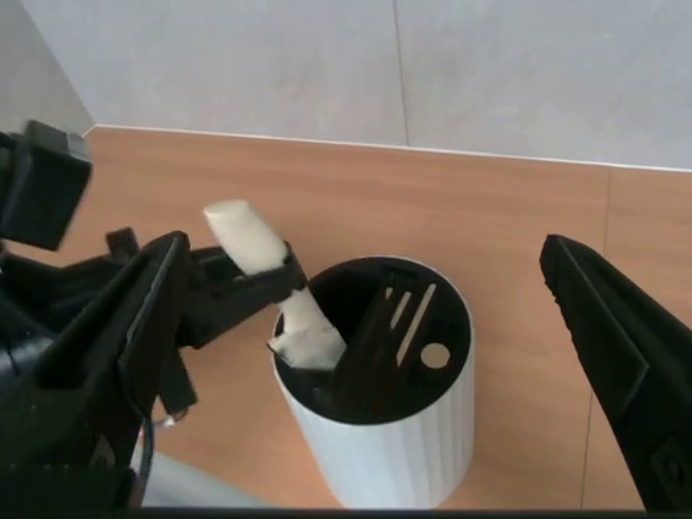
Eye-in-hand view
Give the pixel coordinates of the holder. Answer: (378, 431)
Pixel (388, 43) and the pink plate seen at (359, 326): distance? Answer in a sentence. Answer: This image doesn't seem to have a pink plate in it.
